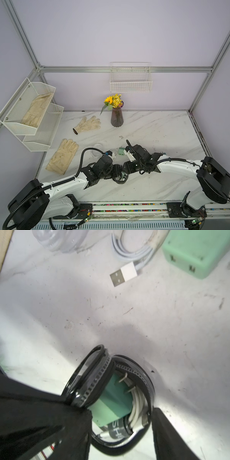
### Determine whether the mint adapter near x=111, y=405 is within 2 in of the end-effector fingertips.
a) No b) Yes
b) Yes

